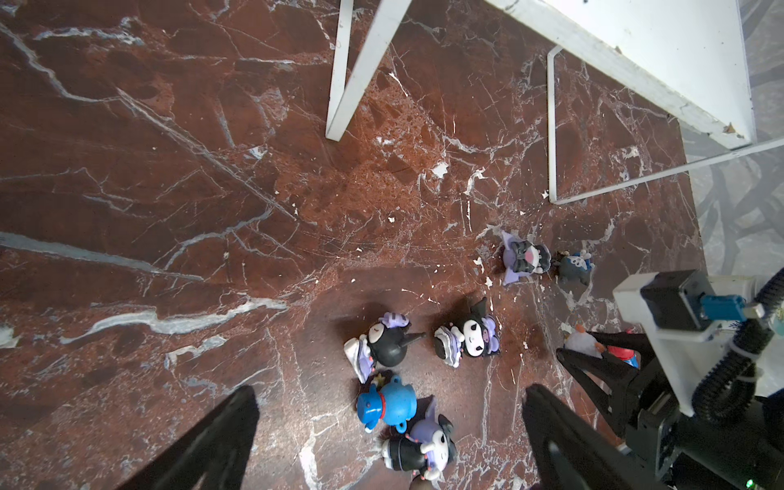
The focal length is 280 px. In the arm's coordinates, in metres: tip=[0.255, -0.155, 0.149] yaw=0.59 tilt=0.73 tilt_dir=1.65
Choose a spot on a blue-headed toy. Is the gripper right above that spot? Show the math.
Blue-headed toy: pixel (386, 407)
Going straight down, the gripper lands at: (317, 338)
Offset right in the image ≈ 0.051 m
Offset up in the image ≈ -0.048 m
Image right, in the arm's axes = (cos(yaw), sin(yaw)) = (cos(0.59), sin(0.59)) = (0.831, 0.556)
Image up, in the arm's axes = (-sin(yaw), cos(yaw)) = (-0.556, 0.831)
Move = offset right × image right + offset up × image up = 0.051 × (0.831, 0.556) + (-0.048) × (-0.556, 0.831) = (0.069, -0.012) m
New position = tip + move = (0.255, -0.155) + (0.069, -0.012) = (0.324, -0.167) m
Distance to move = √(0.069² + (-0.012)²) = 0.070 m
Lined up (within 0.02 m)? 0.070 ≥ 0.02, so no
